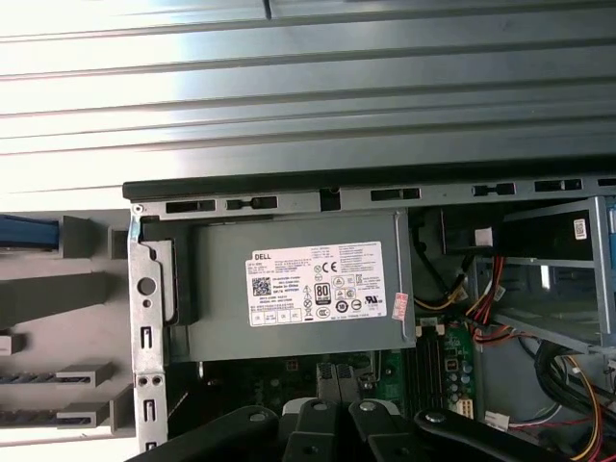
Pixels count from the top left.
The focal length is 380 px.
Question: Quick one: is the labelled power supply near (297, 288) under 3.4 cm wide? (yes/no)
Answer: no

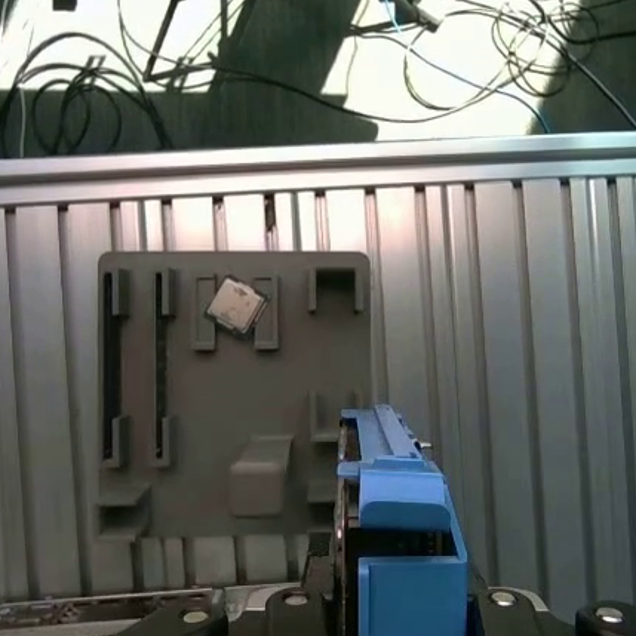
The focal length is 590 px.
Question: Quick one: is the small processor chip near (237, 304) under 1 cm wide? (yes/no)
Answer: no

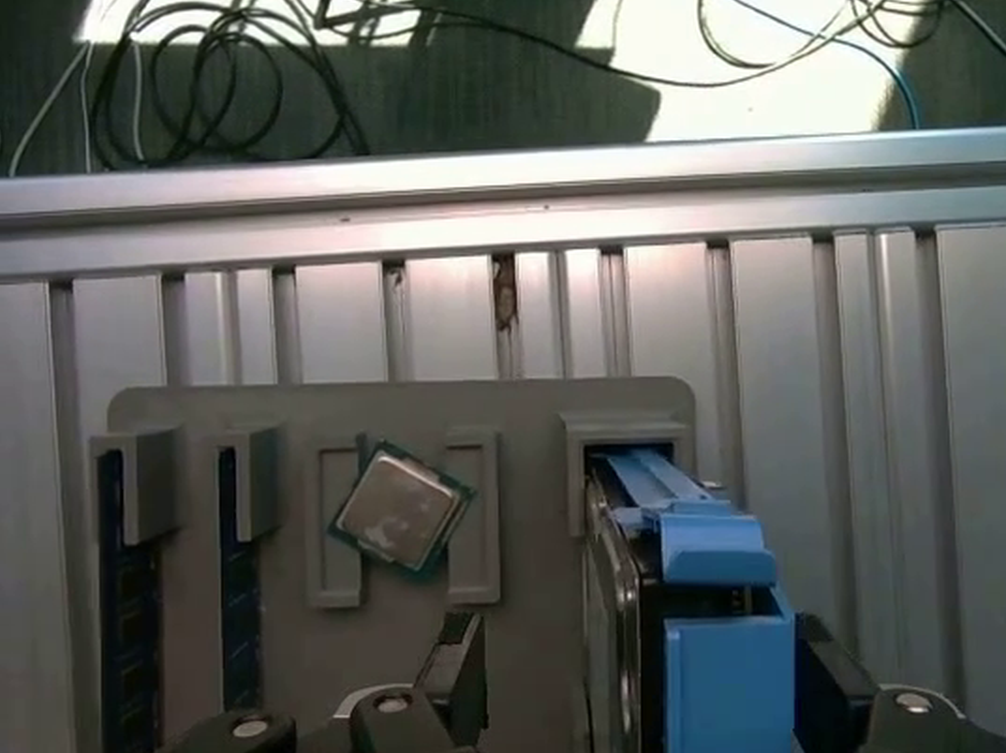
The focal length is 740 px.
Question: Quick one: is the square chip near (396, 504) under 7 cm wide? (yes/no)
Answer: yes

